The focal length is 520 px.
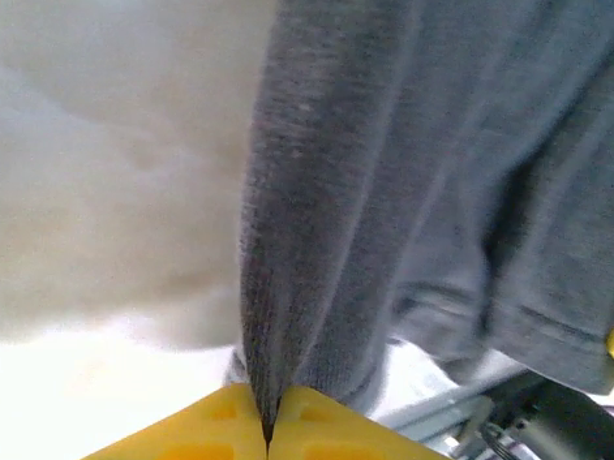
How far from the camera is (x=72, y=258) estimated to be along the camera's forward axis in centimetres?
8.8

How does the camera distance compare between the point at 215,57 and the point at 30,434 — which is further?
the point at 30,434

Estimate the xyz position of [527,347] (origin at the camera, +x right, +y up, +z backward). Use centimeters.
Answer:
(8.7, -4.7, -21.0)

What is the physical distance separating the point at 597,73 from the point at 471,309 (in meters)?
0.09

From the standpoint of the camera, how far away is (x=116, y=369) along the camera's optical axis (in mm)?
111

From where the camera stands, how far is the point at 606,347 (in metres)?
0.22

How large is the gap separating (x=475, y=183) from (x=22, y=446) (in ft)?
0.45

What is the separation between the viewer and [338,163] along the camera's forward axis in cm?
10.2

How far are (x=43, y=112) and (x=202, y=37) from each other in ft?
0.09

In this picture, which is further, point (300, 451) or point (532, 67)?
point (532, 67)

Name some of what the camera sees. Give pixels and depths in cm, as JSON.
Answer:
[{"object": "grey cloth", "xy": [377, 146], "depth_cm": 10.8}]

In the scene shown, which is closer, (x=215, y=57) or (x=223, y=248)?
(x=215, y=57)

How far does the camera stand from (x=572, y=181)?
0.577ft

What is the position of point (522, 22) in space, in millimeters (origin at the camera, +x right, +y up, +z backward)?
(51, 49, -125)

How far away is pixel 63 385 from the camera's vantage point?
0.341ft

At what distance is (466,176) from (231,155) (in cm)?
8.2

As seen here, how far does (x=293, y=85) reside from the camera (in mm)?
93

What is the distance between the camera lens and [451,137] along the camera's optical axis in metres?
0.13
